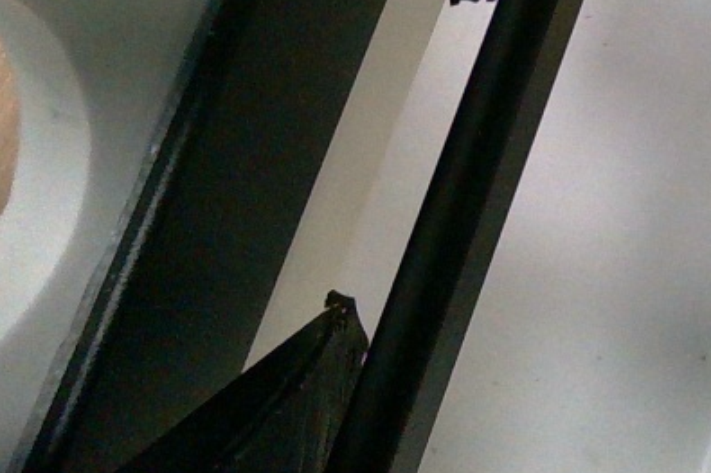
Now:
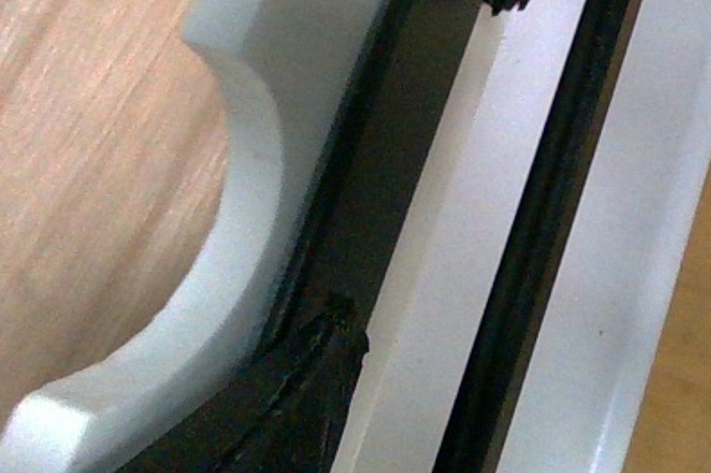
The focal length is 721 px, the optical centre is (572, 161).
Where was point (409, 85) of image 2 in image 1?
moved
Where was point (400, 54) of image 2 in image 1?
moved
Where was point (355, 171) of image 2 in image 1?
moved
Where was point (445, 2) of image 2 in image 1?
moved
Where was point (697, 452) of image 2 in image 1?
out of view
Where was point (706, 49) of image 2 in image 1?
out of view
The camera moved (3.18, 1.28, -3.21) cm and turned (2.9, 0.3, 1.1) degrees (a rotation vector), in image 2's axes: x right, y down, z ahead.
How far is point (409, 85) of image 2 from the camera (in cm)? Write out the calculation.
Match in image 1: it moved, so can't triangulate
Depth: about 10.6 cm
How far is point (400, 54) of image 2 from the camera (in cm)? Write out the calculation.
Match in image 1: it moved, so can't triangulate
Depth: about 10.1 cm
